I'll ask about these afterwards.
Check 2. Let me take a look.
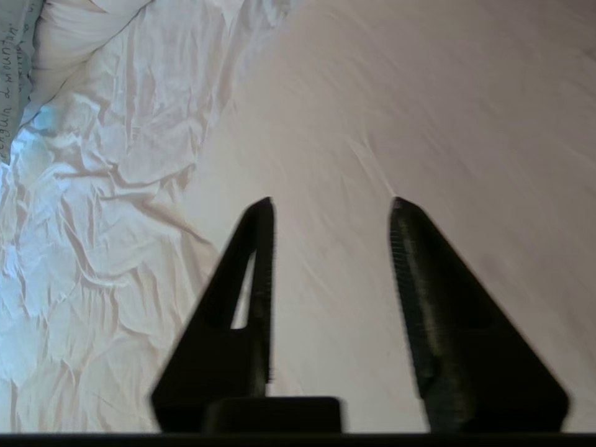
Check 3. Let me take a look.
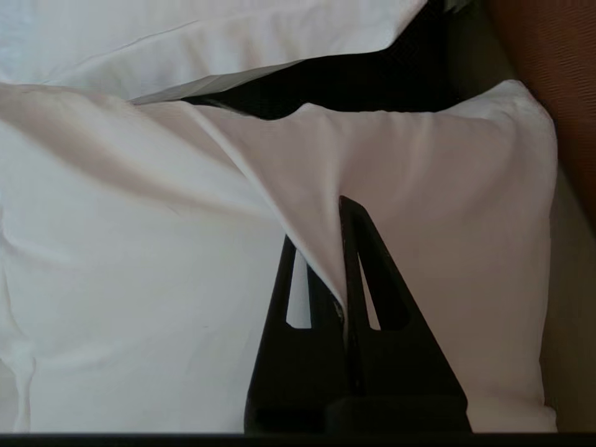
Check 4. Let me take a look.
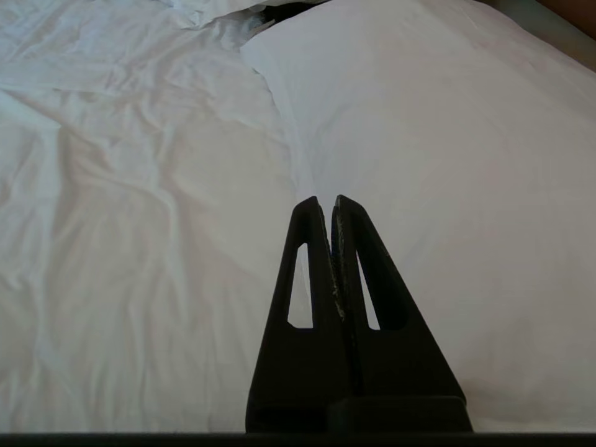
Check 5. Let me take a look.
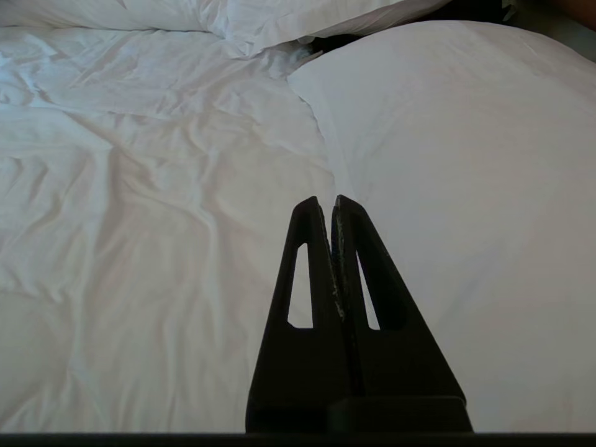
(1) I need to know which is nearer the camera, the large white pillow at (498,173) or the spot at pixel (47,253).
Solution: the large white pillow at (498,173)
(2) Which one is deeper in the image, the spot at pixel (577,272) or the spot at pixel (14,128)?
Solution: the spot at pixel (14,128)
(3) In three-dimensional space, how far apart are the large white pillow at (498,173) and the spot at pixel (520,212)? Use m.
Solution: 0.04 meters
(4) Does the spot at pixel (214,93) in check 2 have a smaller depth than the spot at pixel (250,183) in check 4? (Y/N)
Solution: N
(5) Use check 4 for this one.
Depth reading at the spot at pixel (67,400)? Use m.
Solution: 0.36 meters
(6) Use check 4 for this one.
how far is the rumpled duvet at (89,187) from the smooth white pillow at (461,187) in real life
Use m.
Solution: 0.46 meters
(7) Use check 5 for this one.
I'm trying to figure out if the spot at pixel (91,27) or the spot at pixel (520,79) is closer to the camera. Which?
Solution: the spot at pixel (520,79)
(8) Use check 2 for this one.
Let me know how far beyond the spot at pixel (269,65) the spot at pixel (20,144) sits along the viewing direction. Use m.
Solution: 0.90 meters
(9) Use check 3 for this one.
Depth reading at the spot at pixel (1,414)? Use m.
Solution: 0.38 meters
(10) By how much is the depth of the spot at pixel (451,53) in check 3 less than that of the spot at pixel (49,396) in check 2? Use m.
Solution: 0.29 meters
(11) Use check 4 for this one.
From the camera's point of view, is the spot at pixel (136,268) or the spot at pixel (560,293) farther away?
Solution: the spot at pixel (136,268)
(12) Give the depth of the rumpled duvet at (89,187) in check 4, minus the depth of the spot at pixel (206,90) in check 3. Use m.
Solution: 0.08 meters
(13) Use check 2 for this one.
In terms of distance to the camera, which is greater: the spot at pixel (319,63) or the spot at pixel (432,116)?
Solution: the spot at pixel (319,63)
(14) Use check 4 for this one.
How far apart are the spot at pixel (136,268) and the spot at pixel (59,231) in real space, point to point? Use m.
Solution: 0.12 meters
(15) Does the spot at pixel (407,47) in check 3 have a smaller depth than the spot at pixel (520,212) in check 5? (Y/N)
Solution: N
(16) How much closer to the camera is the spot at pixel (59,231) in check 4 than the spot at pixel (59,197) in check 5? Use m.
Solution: 0.08 meters
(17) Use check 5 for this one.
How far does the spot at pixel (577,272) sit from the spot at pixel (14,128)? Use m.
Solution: 0.84 meters
